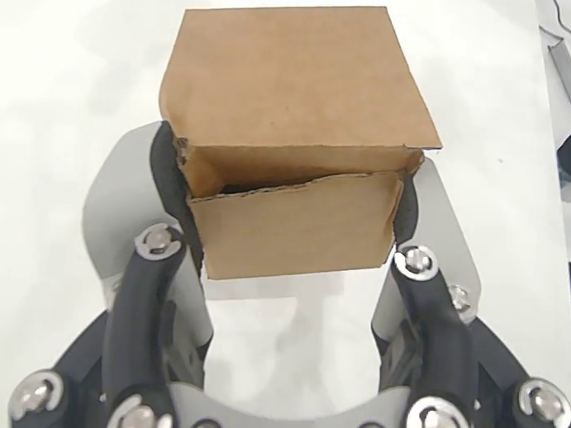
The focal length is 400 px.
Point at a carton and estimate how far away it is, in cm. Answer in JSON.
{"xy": [294, 104], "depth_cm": 11.5}
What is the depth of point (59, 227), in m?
0.215
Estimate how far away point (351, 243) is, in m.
0.135
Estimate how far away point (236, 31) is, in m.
0.142
